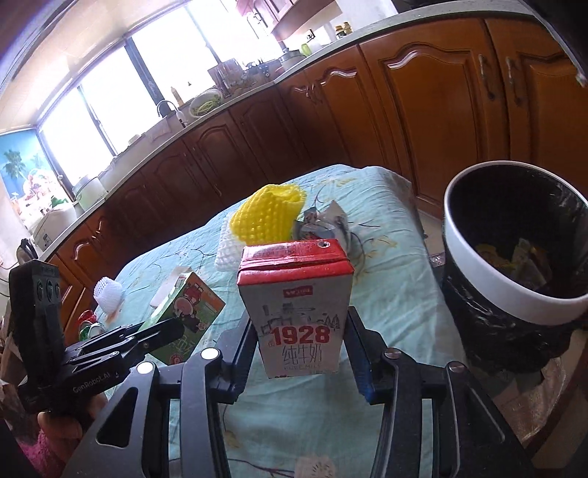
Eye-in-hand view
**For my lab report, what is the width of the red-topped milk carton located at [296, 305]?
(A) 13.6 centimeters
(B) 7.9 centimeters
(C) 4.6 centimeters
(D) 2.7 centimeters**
C

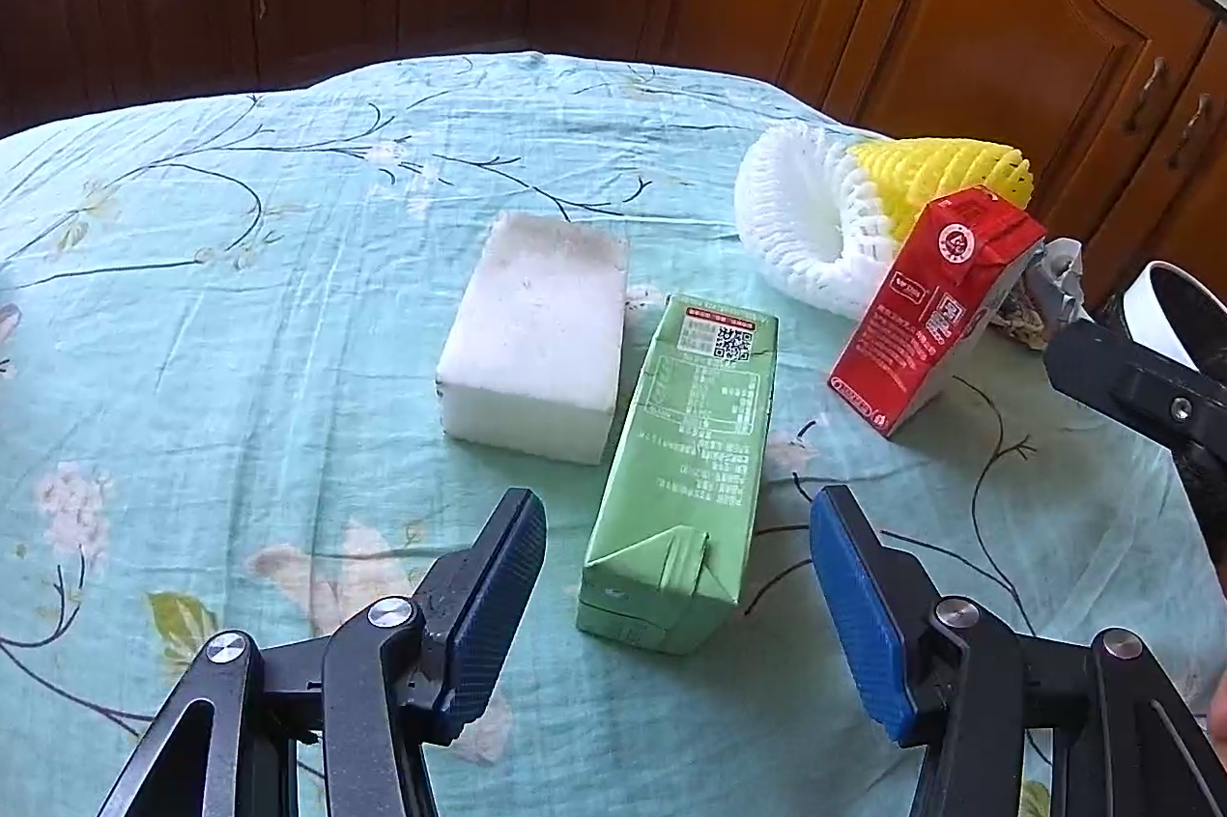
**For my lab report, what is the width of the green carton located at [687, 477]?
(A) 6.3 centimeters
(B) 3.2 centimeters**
B

